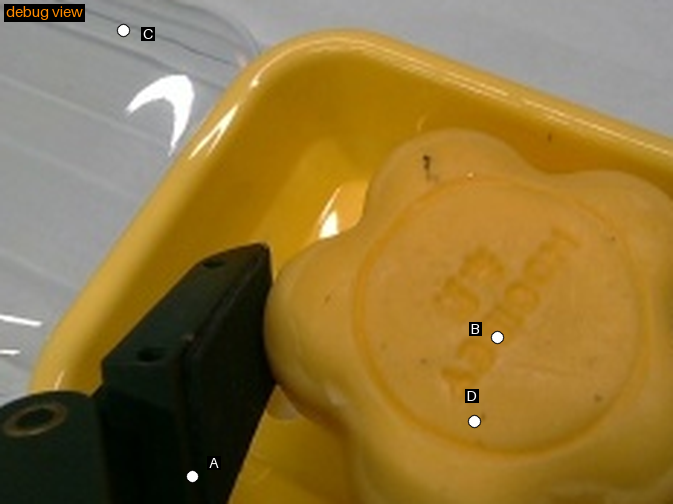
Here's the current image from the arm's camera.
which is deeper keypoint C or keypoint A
Keypoint C is more distant.
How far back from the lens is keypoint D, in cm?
Its depth is about 7.5 centimeters.
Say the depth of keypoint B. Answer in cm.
Close to 7.9 centimeters.
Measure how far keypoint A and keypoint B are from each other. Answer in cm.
Looks like 3.9 centimeters.
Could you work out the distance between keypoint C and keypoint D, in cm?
They're about 14.9 centimeters apart.
